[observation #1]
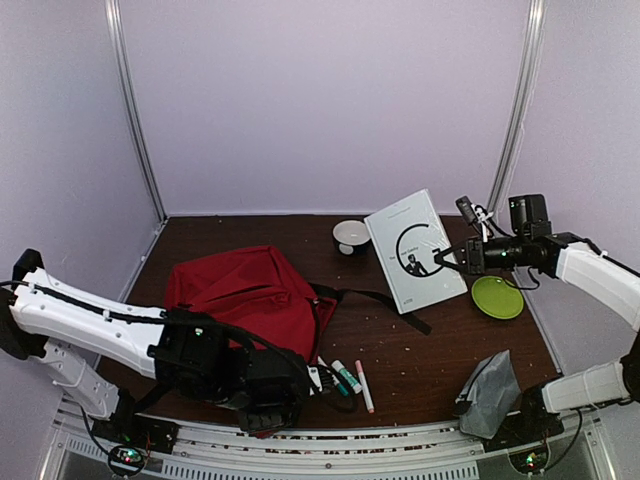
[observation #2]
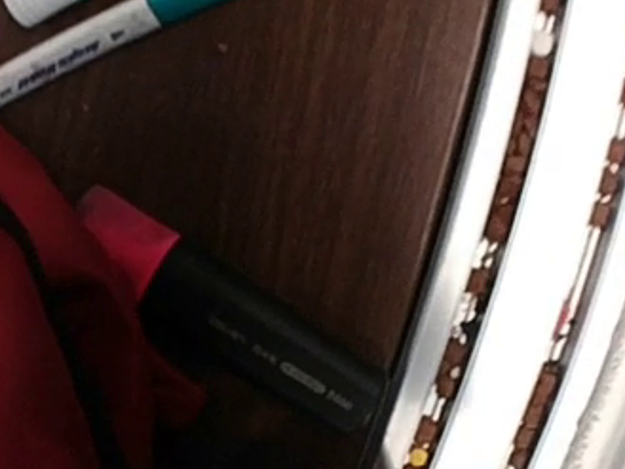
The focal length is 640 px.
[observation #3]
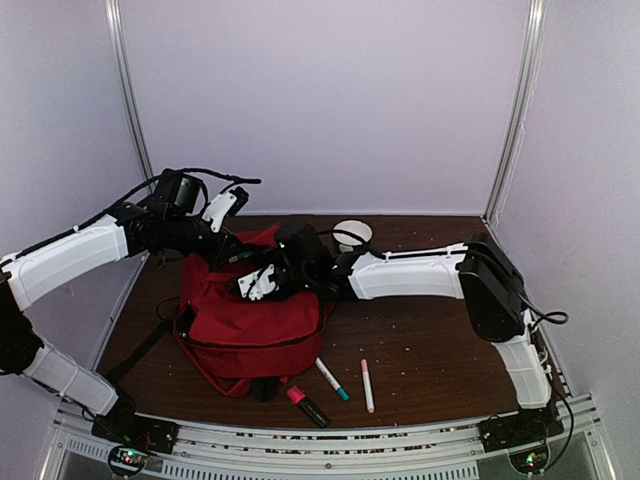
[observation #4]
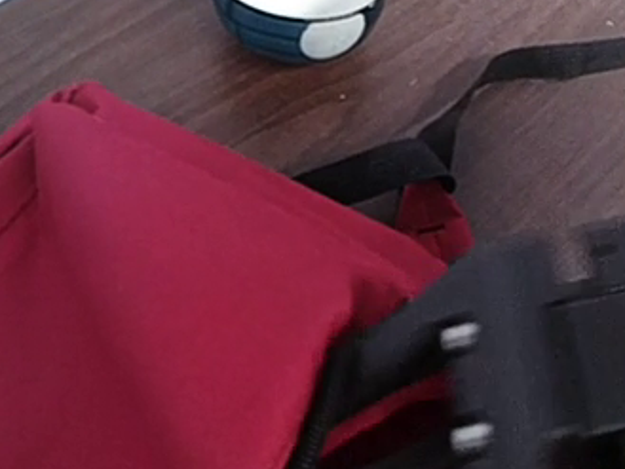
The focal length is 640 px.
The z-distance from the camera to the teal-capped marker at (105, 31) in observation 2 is 18.5 centimeters.
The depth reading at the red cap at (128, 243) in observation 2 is 18.2 centimeters.
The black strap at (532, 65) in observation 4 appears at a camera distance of 43.9 centimeters.
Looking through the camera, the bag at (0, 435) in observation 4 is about 20.1 centimeters away.
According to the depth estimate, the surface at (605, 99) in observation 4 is 43.4 centimeters from the camera.
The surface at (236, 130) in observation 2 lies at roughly 19.0 centimeters from the camera.
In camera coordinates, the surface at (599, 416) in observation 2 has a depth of 17.6 centimeters.
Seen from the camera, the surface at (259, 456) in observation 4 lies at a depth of 12.8 centimeters.
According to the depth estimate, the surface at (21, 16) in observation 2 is 18.4 centimeters from the camera.
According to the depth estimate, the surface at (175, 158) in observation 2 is 19.3 centimeters from the camera.
